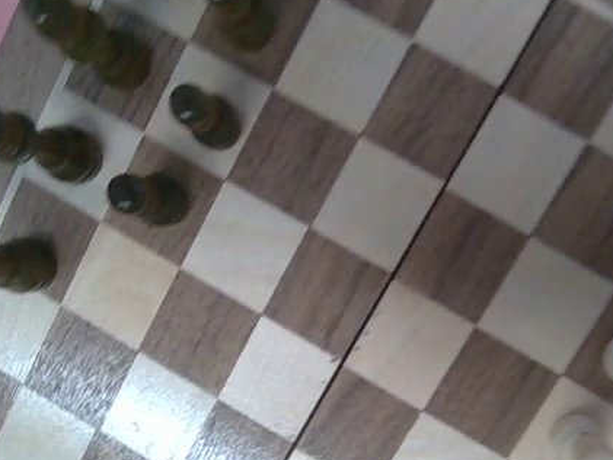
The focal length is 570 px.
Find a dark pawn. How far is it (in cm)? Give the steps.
Position in the image: (67, 150)
Edges: (19, 163), (31, 123)
Apparent span = √((31 - 19)² + (163 - 123)²) = 42 px
Actual span ≈ 1.1 cm
Distance = focal length · actual span / apparent span = 570 · 1.1 / 42 = 14.9 cm
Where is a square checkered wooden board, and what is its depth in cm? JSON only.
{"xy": [300, 389], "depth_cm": 17.8}
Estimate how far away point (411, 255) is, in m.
0.17
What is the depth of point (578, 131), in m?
0.16
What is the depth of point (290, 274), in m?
0.17
